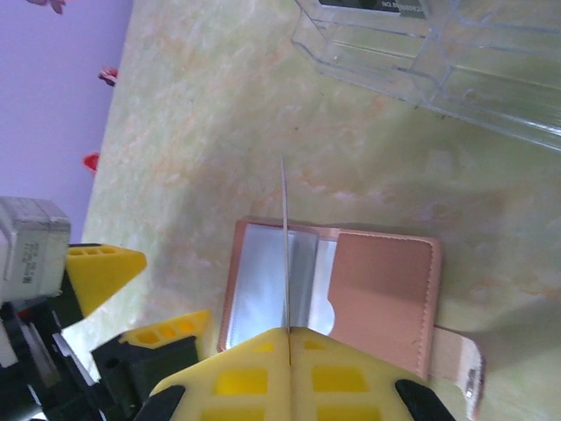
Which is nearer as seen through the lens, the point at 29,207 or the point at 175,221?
the point at 29,207

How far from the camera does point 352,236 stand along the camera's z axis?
0.659 feet

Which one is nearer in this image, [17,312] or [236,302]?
[17,312]

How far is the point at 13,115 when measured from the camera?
57.7 centimetres

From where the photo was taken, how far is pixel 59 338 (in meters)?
0.20

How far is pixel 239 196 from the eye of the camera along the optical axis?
28.8cm

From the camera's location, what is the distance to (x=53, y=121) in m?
0.62

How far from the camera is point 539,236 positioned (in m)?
0.14

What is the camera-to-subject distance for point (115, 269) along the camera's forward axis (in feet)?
0.88

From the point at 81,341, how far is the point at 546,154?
1.907 feet

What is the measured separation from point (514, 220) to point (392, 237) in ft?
0.19

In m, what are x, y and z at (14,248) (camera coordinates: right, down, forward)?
(-0.130, 0.018, 0.163)

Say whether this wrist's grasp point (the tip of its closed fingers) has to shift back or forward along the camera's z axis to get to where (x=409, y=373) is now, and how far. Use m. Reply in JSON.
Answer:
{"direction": "back", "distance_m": 0.027}

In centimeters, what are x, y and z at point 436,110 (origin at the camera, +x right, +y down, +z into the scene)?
(8.2, -5.3, 18.0)

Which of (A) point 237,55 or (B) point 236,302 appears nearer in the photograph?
(B) point 236,302

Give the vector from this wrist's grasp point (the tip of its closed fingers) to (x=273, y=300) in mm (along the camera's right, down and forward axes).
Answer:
(-8, 22, 133)

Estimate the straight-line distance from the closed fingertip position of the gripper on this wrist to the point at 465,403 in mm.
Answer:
105

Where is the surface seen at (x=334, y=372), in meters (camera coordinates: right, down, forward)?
(0.011, 0.034, 0.071)

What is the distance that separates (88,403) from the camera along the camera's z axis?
166 mm

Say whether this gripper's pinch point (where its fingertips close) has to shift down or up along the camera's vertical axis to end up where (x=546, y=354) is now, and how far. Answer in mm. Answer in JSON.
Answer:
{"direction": "down", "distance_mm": 19}

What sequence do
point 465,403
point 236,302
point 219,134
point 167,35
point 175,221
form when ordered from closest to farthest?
1. point 465,403
2. point 236,302
3. point 219,134
4. point 175,221
5. point 167,35

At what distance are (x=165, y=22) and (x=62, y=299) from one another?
415mm

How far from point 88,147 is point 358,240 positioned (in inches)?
25.09

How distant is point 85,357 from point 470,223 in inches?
20.72

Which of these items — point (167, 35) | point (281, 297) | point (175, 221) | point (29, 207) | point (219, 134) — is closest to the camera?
point (29, 207)

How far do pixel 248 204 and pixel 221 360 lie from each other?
0.21 metres

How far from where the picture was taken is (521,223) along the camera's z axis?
14.4cm
